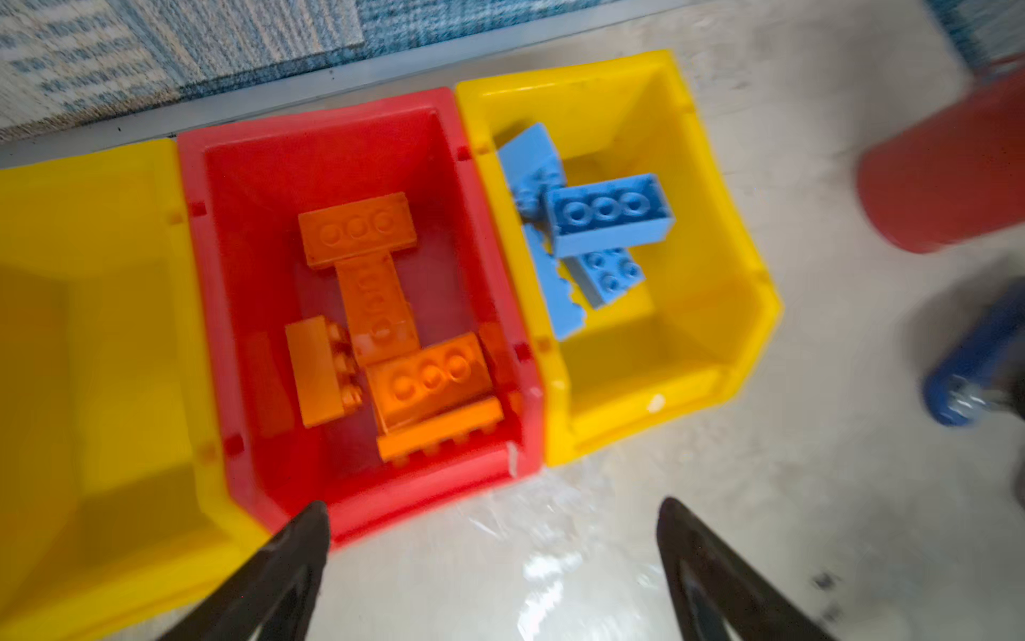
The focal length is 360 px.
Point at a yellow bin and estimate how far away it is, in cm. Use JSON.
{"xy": [663, 352], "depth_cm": 23.6}
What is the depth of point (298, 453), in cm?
16.2
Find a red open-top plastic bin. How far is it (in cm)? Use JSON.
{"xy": [268, 170], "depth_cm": 17.2}
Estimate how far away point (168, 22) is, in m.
0.215
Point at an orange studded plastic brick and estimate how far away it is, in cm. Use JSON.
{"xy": [350, 230], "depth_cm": 21.4}
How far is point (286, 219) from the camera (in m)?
0.208
